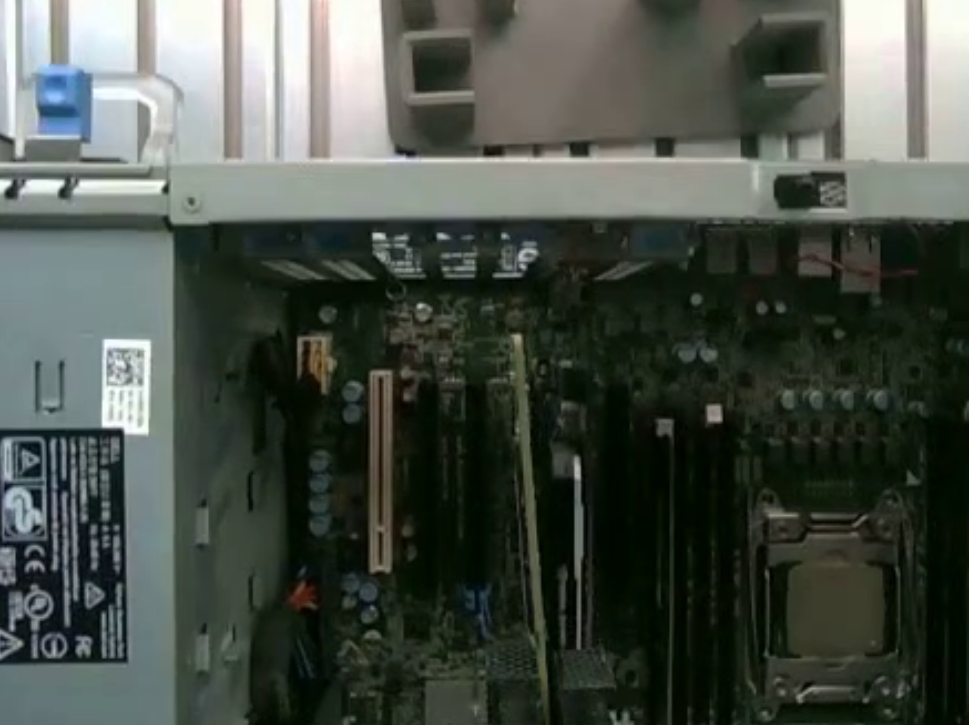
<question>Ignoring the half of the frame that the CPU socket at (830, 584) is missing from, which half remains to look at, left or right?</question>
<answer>Right.</answer>
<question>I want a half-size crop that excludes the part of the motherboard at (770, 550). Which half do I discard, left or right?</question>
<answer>Right.</answer>
